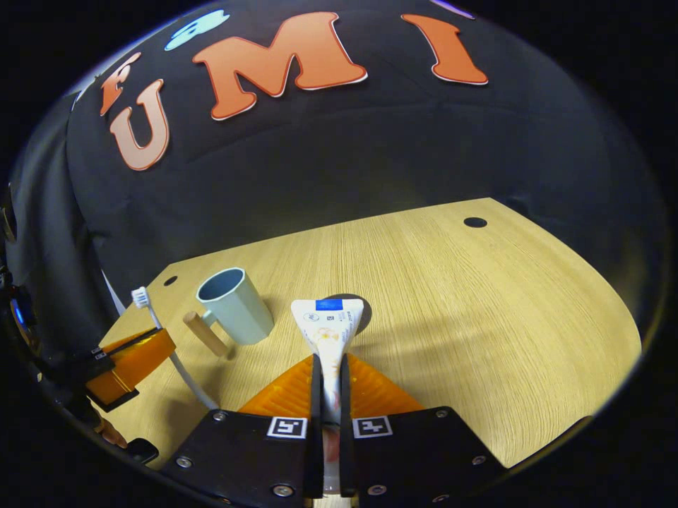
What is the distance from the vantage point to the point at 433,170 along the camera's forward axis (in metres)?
0.472

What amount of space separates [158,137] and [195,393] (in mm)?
676

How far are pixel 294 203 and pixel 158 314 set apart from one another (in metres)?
0.466

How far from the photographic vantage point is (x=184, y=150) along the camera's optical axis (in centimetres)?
42.5

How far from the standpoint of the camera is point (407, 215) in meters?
0.518

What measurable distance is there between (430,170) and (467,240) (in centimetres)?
22.5

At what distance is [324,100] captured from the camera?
36.9 centimetres

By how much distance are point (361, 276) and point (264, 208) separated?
0.348 meters

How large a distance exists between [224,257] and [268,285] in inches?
10.64

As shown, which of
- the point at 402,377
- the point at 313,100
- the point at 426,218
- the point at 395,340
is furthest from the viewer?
the point at 426,218

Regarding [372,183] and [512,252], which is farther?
[372,183]

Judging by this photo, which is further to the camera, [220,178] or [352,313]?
[220,178]

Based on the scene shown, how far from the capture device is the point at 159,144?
0.398 metres

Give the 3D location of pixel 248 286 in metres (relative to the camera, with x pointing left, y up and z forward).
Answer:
(0.109, -0.044, 0.253)

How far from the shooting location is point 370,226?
516mm

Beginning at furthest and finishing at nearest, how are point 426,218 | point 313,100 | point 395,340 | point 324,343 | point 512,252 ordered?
point 426,218
point 313,100
point 512,252
point 395,340
point 324,343

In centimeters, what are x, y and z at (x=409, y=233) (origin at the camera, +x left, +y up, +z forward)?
(-14.4, 4.7, 44.1)

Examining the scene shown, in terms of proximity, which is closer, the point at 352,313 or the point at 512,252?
the point at 352,313

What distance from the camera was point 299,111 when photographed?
38.7 centimetres

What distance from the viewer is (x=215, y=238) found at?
611 mm

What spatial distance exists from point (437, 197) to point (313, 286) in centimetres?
40.1

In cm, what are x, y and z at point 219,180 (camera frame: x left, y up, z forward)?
(30.4, 21.9, 49.2)

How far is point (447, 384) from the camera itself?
0.164 meters
